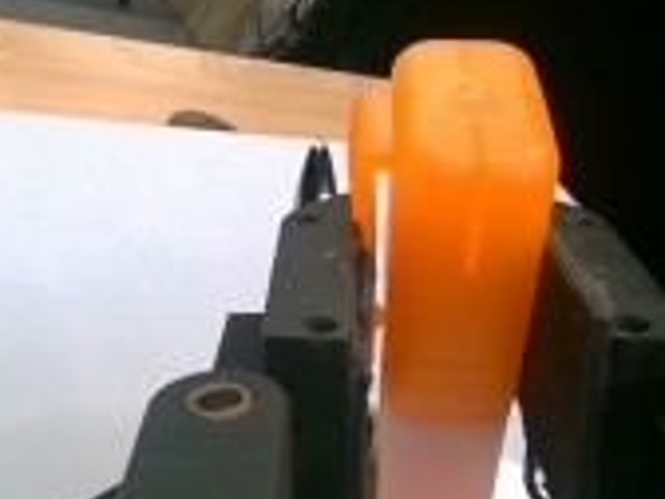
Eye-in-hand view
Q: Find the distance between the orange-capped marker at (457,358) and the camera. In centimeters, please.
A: 9.1
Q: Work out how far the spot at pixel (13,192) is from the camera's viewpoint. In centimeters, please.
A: 31.3
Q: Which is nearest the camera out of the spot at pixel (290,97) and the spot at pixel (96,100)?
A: spot at pixel (96,100)
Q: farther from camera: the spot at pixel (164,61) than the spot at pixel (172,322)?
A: yep
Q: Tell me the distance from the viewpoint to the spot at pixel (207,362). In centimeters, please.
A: 30.0
